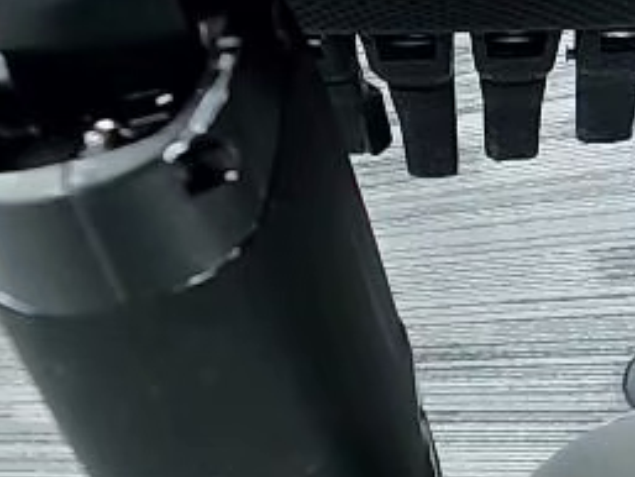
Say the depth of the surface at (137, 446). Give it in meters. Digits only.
0.069
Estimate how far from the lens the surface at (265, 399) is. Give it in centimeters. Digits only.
6.7
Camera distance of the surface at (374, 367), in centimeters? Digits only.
7.3
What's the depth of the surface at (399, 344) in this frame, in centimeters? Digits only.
7.8
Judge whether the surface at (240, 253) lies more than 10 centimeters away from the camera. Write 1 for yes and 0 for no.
0
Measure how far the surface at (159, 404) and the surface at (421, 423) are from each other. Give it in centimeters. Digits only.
3.1
